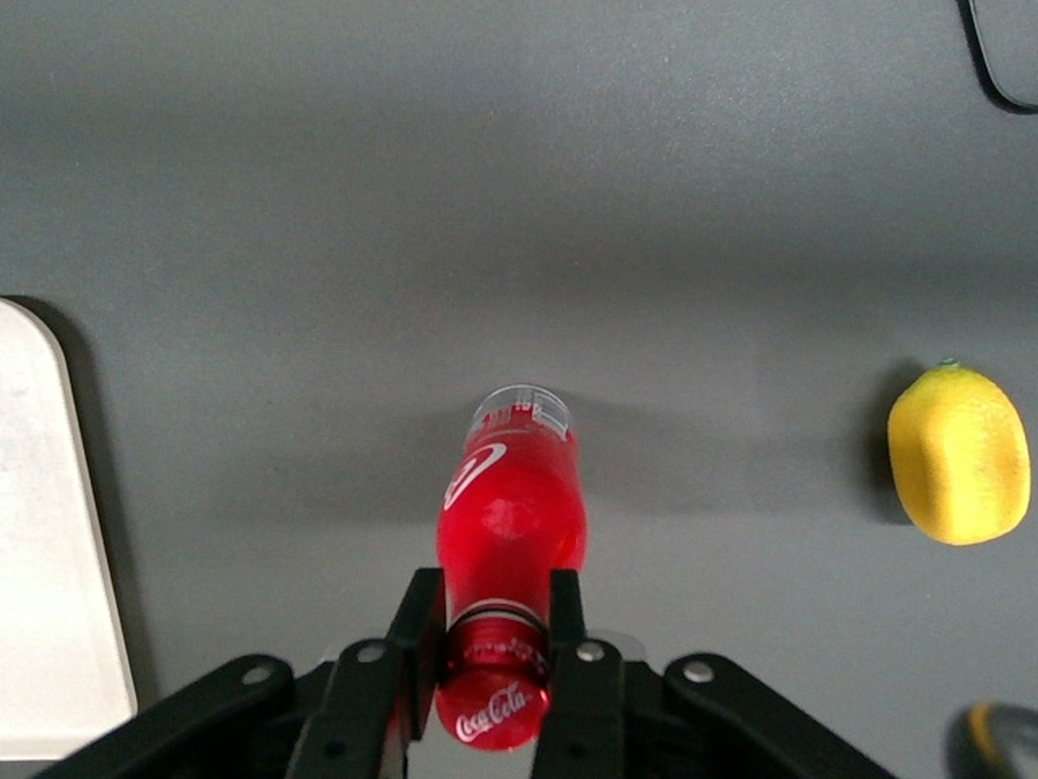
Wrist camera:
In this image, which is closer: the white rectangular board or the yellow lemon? the yellow lemon
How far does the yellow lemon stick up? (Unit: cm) about 4.6 cm
